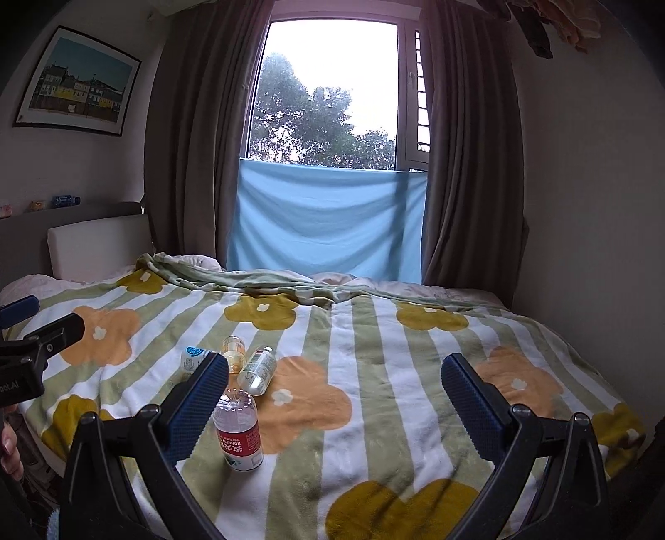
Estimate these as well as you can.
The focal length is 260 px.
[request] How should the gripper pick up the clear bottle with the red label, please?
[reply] Close the jaws gently around its sides, without squeezing hard enough to crush it.
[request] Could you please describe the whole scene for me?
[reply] The view looks across a bed with a striped, flower-patterned cover, where a few bottles and containers are grouped together. Behind it is a window with dark curtains on both sides and trees visible outside. Dark gripper jaws reach in from the bottom of the picture, and a framed picture hangs on the left wall.
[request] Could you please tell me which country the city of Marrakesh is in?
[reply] Marrakesh is in Morocco.
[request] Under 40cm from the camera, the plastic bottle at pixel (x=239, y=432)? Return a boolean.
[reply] true
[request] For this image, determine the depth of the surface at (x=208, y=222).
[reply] The depth is 114.9cm.
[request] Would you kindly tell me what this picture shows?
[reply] It shows a bedroom seen from a gripper's camera, with several containers resting on a patterned bed in front of a window.
